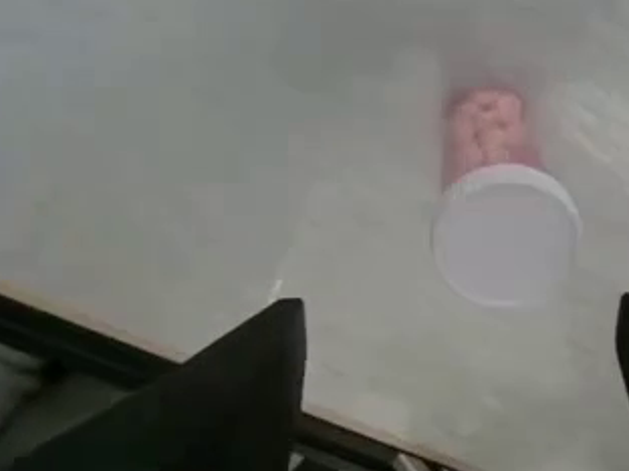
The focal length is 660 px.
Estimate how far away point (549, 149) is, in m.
0.177
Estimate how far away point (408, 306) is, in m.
0.207
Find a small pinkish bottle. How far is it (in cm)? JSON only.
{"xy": [492, 186], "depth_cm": 11.7}
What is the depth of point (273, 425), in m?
0.087
